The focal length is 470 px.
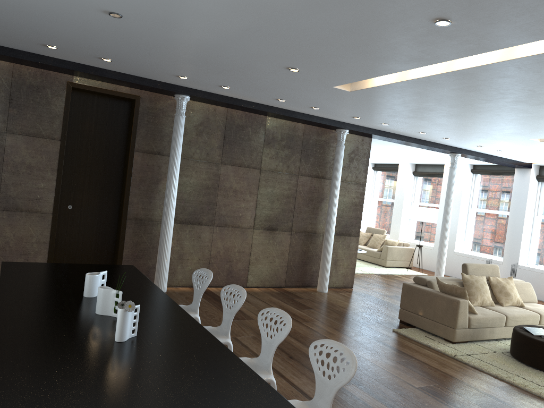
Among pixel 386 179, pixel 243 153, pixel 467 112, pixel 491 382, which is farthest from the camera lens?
pixel 386 179

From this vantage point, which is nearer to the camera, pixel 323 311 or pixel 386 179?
pixel 323 311

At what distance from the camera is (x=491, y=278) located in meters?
7.20

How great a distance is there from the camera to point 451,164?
32.1 ft

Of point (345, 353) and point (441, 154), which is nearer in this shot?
point (345, 353)

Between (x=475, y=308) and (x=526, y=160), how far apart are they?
5.12 metres

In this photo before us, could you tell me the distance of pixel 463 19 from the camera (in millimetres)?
3226

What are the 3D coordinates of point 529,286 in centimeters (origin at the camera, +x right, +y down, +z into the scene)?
(420, 135, 768)

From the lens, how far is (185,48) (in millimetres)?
4738

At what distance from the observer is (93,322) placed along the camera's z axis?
115 inches

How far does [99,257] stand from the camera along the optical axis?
6976 millimetres

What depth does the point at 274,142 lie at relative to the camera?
7.96m

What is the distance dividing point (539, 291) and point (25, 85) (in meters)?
10.6

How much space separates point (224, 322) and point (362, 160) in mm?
5642

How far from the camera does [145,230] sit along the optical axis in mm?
7038

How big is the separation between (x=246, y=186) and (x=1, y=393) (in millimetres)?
6013

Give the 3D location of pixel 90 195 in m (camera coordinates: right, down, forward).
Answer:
(-2.64, -0.12, 6.85)

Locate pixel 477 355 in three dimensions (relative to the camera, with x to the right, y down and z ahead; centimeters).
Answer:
(247, 181, 565)

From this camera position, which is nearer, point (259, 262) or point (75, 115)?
point (75, 115)

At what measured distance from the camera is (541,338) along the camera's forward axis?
5486 mm

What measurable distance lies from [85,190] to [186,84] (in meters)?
2.12

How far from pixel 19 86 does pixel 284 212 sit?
4.38m

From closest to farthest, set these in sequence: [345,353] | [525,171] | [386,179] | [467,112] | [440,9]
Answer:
[345,353] < [440,9] < [467,112] < [525,171] < [386,179]
